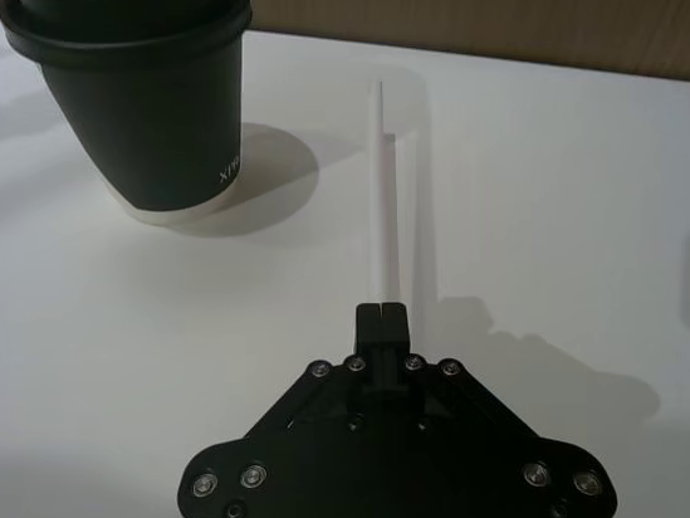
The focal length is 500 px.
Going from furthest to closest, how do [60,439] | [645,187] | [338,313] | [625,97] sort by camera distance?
[625,97]
[645,187]
[338,313]
[60,439]

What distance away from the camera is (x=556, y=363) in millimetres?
193

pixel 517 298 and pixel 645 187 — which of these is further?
pixel 645 187

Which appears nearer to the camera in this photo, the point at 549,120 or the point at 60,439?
the point at 60,439

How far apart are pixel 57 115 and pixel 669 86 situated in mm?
409

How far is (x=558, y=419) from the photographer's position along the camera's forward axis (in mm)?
178

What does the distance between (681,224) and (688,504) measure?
0.470 feet

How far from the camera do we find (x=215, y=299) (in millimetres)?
209

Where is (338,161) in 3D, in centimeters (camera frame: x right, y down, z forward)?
(-0.3, -5.4, 27.4)

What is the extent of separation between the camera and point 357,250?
0.230 metres

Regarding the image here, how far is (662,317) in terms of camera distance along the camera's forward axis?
0.687 ft

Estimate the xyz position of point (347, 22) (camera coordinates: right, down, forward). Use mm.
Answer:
(2, -176, 359)

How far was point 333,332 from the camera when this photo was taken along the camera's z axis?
20.0 cm

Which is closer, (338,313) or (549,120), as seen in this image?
(338,313)

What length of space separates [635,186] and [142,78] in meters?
0.250

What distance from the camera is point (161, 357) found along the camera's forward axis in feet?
0.624

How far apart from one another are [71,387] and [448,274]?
0.157m

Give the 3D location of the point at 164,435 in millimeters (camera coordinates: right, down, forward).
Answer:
(-62, 60, 170)

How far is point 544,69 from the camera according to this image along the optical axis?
351 millimetres

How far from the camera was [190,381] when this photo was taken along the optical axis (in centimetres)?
18.4

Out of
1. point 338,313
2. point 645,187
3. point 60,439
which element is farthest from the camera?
point 645,187

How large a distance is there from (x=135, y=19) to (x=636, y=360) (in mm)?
222

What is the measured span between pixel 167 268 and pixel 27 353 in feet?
0.203
